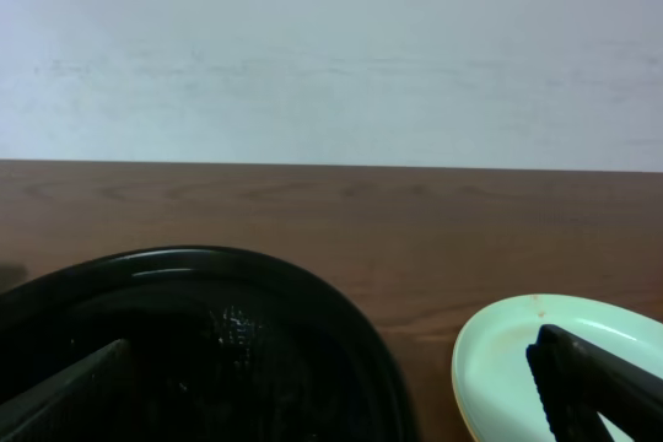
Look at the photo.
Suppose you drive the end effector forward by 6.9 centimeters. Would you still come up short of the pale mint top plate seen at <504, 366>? Yes.
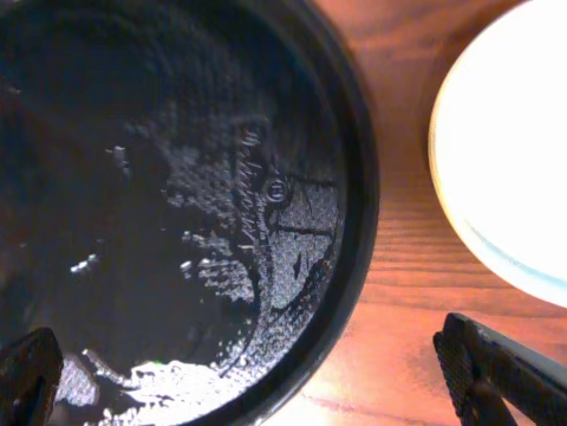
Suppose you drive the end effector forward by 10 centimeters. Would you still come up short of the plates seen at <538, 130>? Yes.
